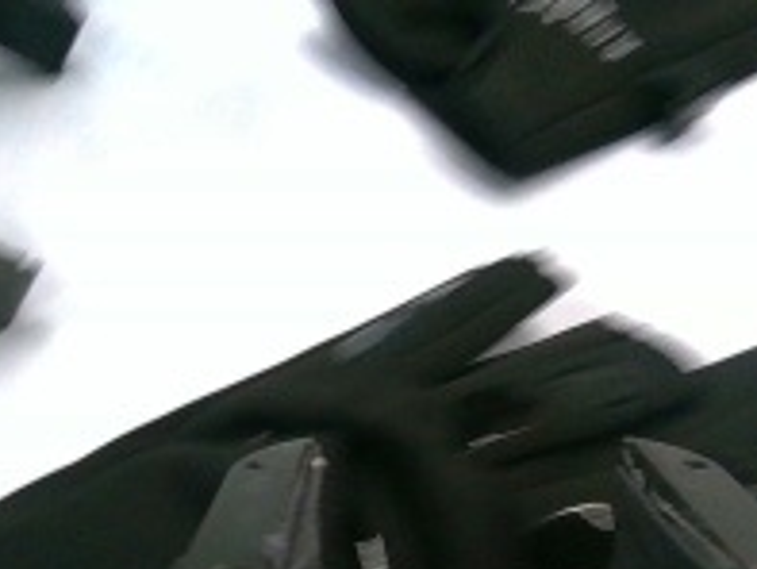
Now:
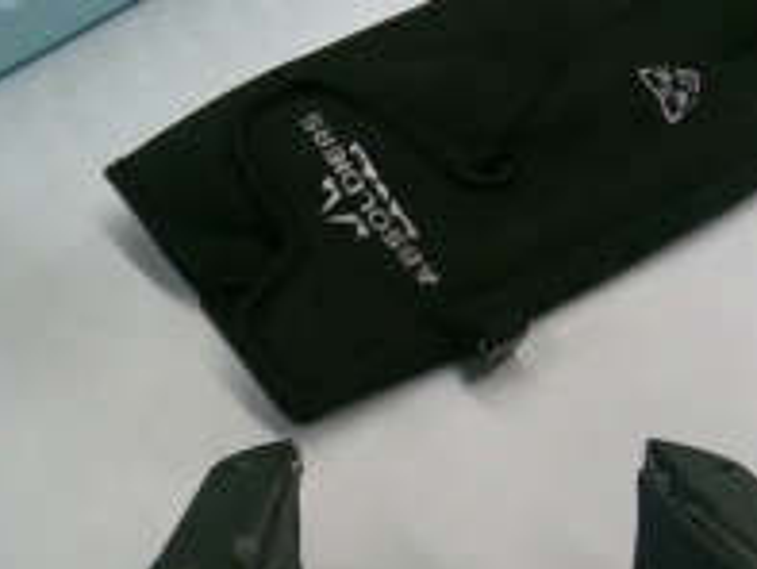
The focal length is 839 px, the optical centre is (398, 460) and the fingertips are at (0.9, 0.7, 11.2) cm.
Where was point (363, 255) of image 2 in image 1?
[554, 37]
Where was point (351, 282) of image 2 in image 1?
[548, 57]
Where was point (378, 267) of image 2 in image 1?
[566, 47]
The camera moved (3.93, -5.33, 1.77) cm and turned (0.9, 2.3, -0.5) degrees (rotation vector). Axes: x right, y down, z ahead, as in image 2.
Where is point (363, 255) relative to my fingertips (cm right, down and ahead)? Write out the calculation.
In image 1: (554, 37)
Lens distortion: small
Without the rotation = (554, 37) rotated by (-0.9, -2.3, 0.5) degrees = (522, 57)
Parallax in y = 57 − 255 = -198 px
Pixels from centre = 57 − 460 = -403 px
Depth = (focal length × move down − pixels from centre × move ahead) / parallax = (839 × (-5.33) − (-403) × 1.77) / (-198) = (-4471.87 − (-713.31)) / (-198) = -3758.56 / (-198) = 19.0 cm
Right of the camera = (x − centre x) × depth / focal length = (363 − 398) × 19.0 / 839 = -0.8 cm
Down from the camera = (y − centre y) × depth / focal length = (255 − 460) × 19.0 / 839 = -4.6 cm
From the fingertips = (right, down, depth) − fingertips = (-0.8, -4.6, 19.0) − (0.9, 0.7, 11.2) = (-1.7, -5.3, 7.8) cm
Would closing now pinch that exact spot? no
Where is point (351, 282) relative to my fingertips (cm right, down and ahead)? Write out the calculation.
In image 1: (548, 57)
Lens distortion: small
Without the rotation = (548, 57) rotated by (-0.9, -2.3, 0.5) degrees = (516, 77)
Parallax in y = 77 − 282 = -205 px
Pixels from centre = 77 − 460 = -383 px
Depth = (focal length × move down − pixels from centre × move ahead) / parallax = (839 × (-5.33) − (-383) × 1.77) / (-205) = (-4471.87 − (-677.91)) / (-205) = -3793.96 / (-205) = 18.5 cm
Right of the camera = (x − centre x) × depth / focal length = (351 − 398) × 18.5 / 839 = -1.0 cm
Down from the camera = (y − centre y) × depth / focal length = (282 − 460) × 18.5 / 839 = -3.9 cm
From the fingertips = (right, down, depth) − fingertips = (-1.0, -3.9, 18.5) − (0.9, 0.7, 11.2) = (-1.9, -4.6, 7.3) cm
Would closing now pinch that exact spot? no
